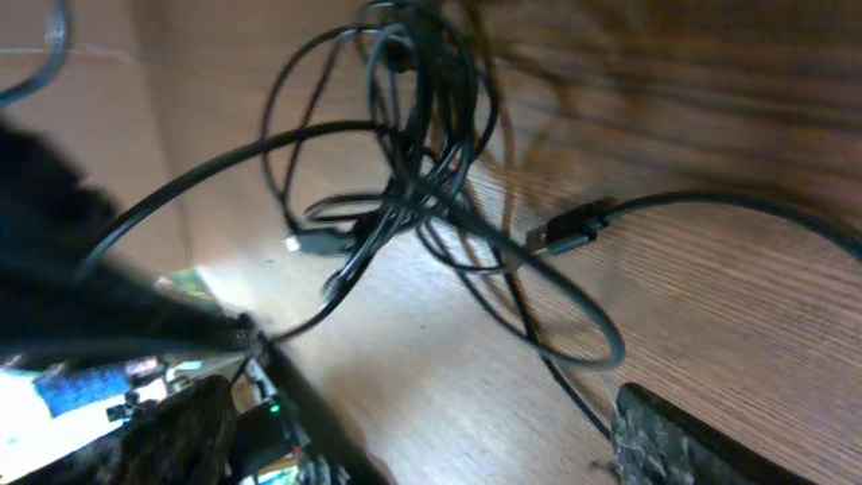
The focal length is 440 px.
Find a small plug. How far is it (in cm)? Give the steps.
Position in the image: (570, 231)
Edge pixels: (559, 215), (572, 248)
Size in the image = sqrt((572 - 559)**2 + (248 - 215)**2) = 35 px
Actual size ~ 1.4 cm
Distance from the camera = focal length * actual size / size in the image = 440 * 1.4 / 35 = 17.6 cm
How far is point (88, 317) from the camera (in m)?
0.12
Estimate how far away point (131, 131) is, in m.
0.76
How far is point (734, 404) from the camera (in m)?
0.14
